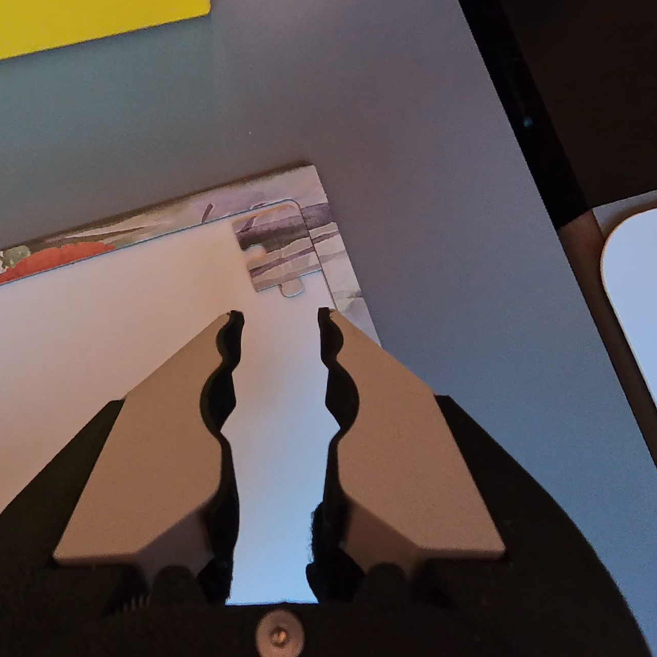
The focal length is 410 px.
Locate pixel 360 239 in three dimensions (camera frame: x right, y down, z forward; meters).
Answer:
(0.013, -0.040, 0.194)

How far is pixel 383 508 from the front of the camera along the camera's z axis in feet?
0.228

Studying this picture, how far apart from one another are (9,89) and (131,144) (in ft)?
0.218

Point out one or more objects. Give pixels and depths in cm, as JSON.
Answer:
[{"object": "grey bench", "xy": [327, 48], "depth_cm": 21.4}]

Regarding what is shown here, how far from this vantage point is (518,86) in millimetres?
227

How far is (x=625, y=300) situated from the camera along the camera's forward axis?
0.653ft

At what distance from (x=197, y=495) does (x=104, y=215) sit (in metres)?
0.162

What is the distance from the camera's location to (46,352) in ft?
0.544

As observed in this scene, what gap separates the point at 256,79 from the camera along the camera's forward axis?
0.675 feet

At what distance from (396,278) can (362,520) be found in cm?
13.8

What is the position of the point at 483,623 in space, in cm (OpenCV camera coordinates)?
(2.0, 4.0, 5.5)

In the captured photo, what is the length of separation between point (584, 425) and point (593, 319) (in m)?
0.050

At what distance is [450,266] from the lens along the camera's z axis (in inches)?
7.74

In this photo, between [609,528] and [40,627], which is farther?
[609,528]

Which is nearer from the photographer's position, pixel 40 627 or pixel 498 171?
pixel 40 627

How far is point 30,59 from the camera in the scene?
0.637 feet

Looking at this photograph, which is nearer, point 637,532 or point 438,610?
point 438,610

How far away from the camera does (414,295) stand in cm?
19.2
